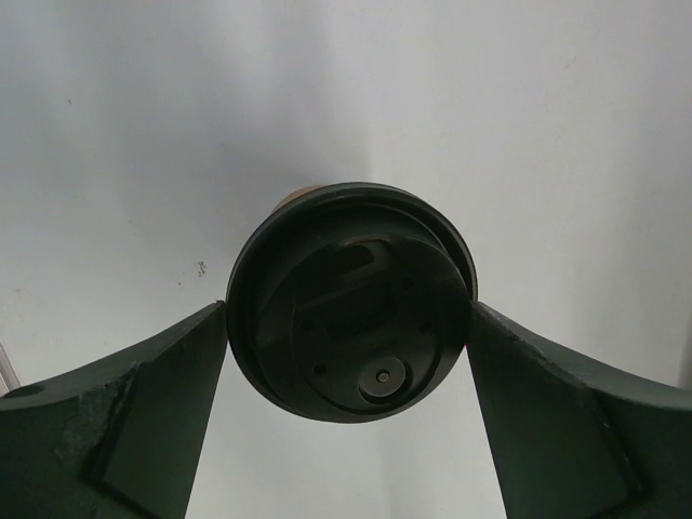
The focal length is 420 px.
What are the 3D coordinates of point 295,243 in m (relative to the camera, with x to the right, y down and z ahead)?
(-0.016, -0.006, 0.128)

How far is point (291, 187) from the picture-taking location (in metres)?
0.220

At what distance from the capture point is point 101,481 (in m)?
0.074

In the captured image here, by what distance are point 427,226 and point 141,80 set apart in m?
0.146

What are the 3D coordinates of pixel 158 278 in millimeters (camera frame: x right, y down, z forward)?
(-100, 8, 220)

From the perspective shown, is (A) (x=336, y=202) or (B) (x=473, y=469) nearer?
(A) (x=336, y=202)

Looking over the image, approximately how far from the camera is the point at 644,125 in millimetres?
254

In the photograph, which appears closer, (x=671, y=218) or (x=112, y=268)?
(x=112, y=268)

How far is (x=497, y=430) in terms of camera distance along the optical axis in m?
0.118

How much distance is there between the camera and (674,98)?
25.2cm

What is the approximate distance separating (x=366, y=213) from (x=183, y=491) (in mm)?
93

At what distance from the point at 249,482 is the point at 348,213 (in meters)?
0.226

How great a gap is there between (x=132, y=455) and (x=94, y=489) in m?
0.012

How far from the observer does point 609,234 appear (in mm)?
275

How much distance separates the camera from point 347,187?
13.6cm

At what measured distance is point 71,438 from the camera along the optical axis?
67 millimetres

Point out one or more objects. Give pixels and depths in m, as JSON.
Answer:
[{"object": "black lid", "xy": [347, 304], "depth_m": 0.130}]

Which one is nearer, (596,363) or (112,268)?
(596,363)
